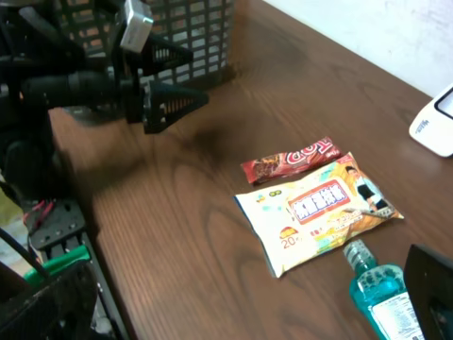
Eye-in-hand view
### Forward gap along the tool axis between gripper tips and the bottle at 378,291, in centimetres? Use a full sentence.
Moving straight along its axis, the tool tip reaches the level of the bottle at 378,291 after 20.2 centimetres.

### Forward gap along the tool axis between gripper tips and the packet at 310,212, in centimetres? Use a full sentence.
Moving straight along its axis, the tool tip reaches the level of the packet at 310,212 after 30.1 centimetres.

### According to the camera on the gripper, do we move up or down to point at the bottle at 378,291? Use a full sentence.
To point right at the bottle at 378,291, the image-frame shift for the gripper is down.

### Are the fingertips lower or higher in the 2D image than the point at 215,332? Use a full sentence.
In the 2D image, the fingertips appear higher than the point at 215,332.

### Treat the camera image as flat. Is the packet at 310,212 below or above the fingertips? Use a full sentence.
The packet at 310,212 appears above the fingertips in the camera image.

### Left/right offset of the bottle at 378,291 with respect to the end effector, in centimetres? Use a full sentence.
To be in line with the bottle at 378,291, the fingertips should slide 16.5 centimetres to the right.

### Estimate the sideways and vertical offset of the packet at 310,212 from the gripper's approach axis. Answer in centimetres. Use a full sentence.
Aligning the claw with the packet at 310,212 in the gripper's frame takes 9.7 centimetres to the right and 16.8 centimetres down.

